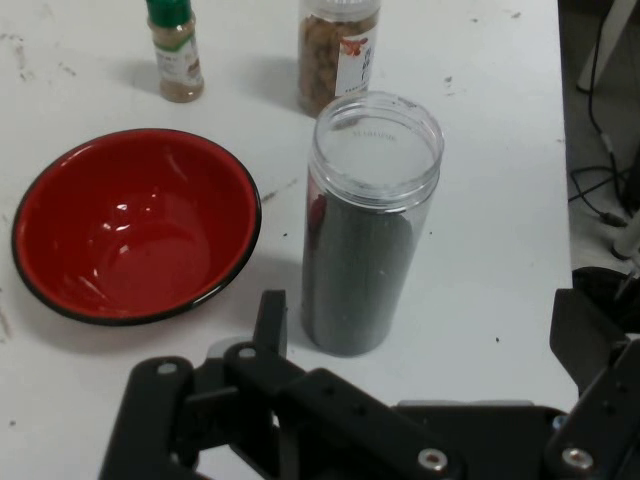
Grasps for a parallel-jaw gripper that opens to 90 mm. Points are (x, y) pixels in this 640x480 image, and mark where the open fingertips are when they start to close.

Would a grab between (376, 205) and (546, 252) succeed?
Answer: No

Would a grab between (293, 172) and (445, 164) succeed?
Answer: Yes

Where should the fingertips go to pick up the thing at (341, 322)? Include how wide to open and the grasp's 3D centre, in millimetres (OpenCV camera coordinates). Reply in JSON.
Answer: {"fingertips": [[289, 164], [455, 192]], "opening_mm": 84, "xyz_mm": [25, -30, 303]}

